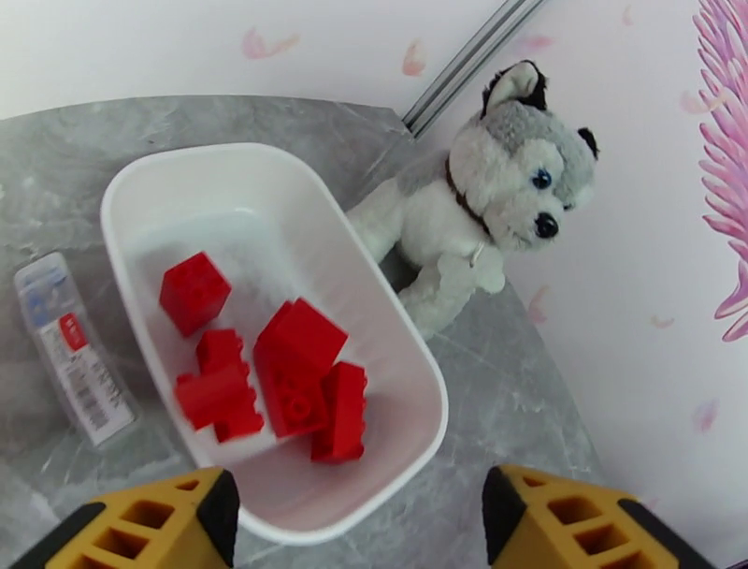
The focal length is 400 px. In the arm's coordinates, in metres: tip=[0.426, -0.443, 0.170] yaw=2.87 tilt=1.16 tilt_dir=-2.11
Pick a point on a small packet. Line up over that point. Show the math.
Small packet: at (97, 401)
Going straight down, the gripper lands at: (228, 502)
Error right in the picture ≈ -0.087 m
Error up in the picture ≈ 0.038 m
Picture right, in the arm's axes = (cos(yaw), sin(yaw)) = (cos(2.87), sin(2.87)) = (-0.963, 0.268)
Picture up, in the arm's axes = (-sin(yaw), cos(yaw)) = (-0.268, -0.963)
Move = error right · picture right + error up · picture up = -0.087 · (-0.963, 0.268) + 0.038 · (-0.268, -0.963) = (0.074, -0.060) m
Target = tip + move = (0.426, -0.443) + (0.074, -0.060) = (0.500, -0.503) m
Distance to move = √(0.074² + (-0.060)²) = 0.095 m
Lined up already (within 0.02 m)? 0.095 ≥ 0.02, so no
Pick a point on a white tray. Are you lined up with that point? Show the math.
White tray: at (248, 204)
Going straight down, the gripper lands at: (228, 502)
Error right in the picture ≈ -0.024 m, ignoring height (the point only appears right of the landing spot because of the viewpoint)
Error up in the picture ≈ 0.218 m
Picture right, in the arm's axes = (cos(yaw), sin(yaw)) = (cos(2.87), sin(2.87)) = (-0.963, 0.268)
Picture up, in the arm's axes = (-sin(yaw), cos(yaw)) = (-0.268, -0.963)
Move = error right · picture right + error up · picture up = -0.024 · (-0.963, 0.268) + 0.218 · (-0.268, -0.963) = (-0.035, -0.216) m
Target = tip + move = (0.426, -0.443) + (-0.035, -0.216) = (0.391, -0.659) m
Distance to move = √((-0.035)² + (-0.216)²) = 0.219 m
Lined up (within 0.02 m)? 0.219 ≥ 0.02, so no
